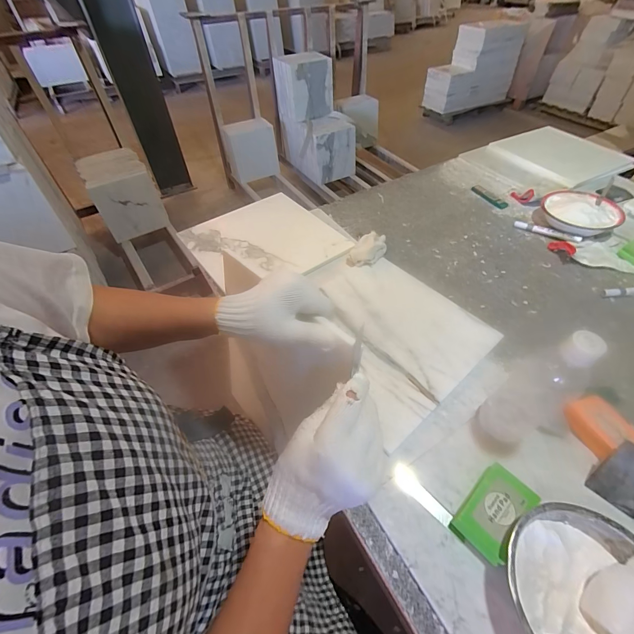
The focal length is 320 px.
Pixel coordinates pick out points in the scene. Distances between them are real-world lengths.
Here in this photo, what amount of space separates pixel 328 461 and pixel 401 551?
0.747 feet

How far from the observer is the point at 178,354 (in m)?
1.48

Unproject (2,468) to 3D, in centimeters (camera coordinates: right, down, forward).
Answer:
(-16.5, 8.0, 16.8)

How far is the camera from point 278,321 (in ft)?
1.06

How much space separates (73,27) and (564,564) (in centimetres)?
243.9

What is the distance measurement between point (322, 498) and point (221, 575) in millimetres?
212

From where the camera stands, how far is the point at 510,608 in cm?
34.0

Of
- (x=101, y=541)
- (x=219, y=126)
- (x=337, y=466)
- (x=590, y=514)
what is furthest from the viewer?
(x=219, y=126)

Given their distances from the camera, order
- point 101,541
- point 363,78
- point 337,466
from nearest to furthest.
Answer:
point 101,541 → point 337,466 → point 363,78

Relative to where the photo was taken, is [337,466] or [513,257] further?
[513,257]

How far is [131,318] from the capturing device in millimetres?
354

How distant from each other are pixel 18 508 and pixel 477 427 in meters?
0.49

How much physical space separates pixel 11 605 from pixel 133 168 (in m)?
1.99

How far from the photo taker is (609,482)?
1.330ft

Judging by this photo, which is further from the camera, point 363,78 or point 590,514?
point 363,78

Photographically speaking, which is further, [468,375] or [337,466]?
[468,375]

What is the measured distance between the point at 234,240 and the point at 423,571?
2.208ft

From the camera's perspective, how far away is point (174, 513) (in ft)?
0.79

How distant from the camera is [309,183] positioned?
219.0 centimetres

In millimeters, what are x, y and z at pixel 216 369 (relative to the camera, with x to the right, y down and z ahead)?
(-459, 242, 1462)

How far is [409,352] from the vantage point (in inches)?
21.09

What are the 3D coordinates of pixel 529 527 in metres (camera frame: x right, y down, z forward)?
(0.241, 0.238, 0.361)

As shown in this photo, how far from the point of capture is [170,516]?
0.23m
